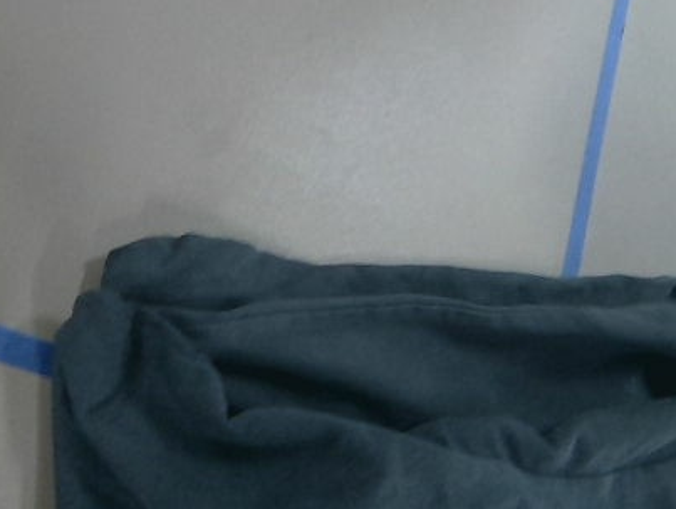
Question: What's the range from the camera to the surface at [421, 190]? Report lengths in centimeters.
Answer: Its depth is about 31.5 centimeters.

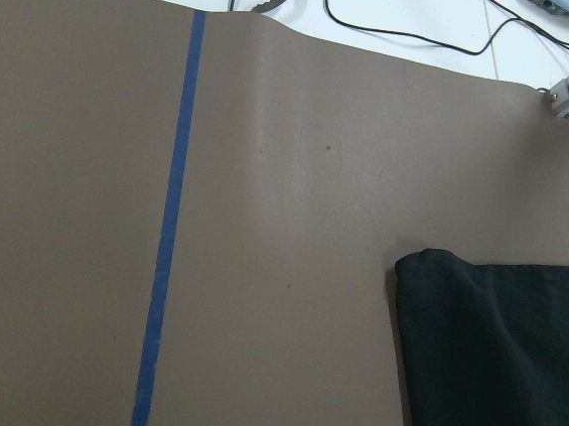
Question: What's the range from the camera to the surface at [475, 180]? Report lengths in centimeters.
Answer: Its depth is about 42.7 centimeters.

